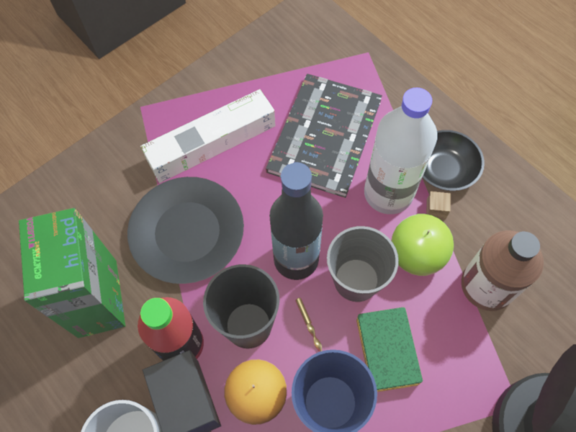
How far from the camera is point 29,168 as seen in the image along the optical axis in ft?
6.155

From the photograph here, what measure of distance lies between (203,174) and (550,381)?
0.508 metres

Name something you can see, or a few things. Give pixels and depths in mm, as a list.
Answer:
- bowl (453, 161): 854 mm
- bottle (502, 269): 675 mm

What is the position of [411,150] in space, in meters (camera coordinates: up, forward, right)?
(0.074, 0.680, 0.139)

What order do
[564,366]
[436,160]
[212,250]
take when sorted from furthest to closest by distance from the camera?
[436,160], [212,250], [564,366]

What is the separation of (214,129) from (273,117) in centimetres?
8.6

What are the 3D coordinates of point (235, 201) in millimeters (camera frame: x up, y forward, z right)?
(19, 819, -72)

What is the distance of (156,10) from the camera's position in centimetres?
206.5

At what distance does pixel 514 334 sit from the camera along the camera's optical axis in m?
0.756

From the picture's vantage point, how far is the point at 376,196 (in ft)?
2.612

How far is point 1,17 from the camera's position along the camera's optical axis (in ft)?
6.981

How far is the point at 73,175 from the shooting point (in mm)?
857

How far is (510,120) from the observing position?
1.926 metres

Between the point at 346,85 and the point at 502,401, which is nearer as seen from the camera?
the point at 502,401

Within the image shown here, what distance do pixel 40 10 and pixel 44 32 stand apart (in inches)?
4.12

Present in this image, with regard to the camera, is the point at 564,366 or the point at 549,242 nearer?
the point at 564,366

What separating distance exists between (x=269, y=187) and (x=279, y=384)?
11.12 inches

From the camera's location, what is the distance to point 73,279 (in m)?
0.618
